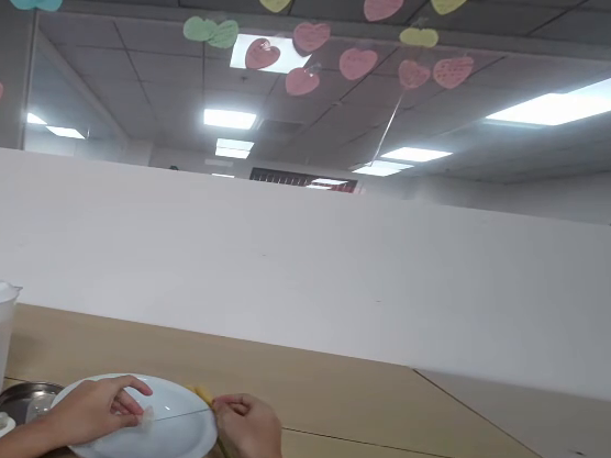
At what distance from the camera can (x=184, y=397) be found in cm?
40.3

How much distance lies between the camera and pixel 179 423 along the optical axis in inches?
14.72

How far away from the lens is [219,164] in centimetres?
596.3

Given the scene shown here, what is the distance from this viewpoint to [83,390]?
24.9cm

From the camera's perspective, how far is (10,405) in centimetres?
32.5

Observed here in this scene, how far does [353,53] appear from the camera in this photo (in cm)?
91.7

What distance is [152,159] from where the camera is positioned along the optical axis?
5.017 m

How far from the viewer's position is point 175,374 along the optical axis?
622 millimetres
